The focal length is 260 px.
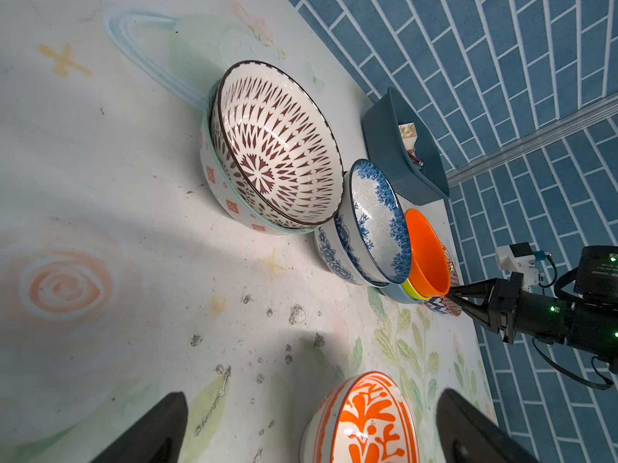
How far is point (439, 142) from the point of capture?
736 millimetres

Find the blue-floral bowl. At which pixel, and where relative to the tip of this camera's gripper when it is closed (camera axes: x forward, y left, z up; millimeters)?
[377,224], offset (220, -82, 62)

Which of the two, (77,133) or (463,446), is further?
(77,133)

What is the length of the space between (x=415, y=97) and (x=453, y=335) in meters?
0.502

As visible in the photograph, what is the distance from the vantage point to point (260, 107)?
21.2 cm

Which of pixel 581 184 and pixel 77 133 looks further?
pixel 581 184

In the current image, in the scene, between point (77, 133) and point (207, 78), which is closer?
point (77, 133)

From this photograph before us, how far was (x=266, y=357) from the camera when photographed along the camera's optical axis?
0.201m

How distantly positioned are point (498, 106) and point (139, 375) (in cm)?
82.5

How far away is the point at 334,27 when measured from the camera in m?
0.491

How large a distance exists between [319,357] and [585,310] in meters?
0.337

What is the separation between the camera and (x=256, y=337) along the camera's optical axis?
0.658 ft

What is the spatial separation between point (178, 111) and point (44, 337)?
0.166 m

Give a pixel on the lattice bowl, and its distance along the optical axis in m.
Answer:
(276,147), 0.237 m

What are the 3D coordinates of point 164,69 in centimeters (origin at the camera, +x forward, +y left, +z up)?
(21.7, 11.6, 12.1)

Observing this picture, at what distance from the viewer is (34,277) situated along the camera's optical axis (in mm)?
126

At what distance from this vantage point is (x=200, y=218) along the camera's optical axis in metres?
0.198

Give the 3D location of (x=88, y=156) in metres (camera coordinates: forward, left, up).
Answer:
(0.159, 0.132, 0.042)

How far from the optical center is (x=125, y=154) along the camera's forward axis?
6.87 inches
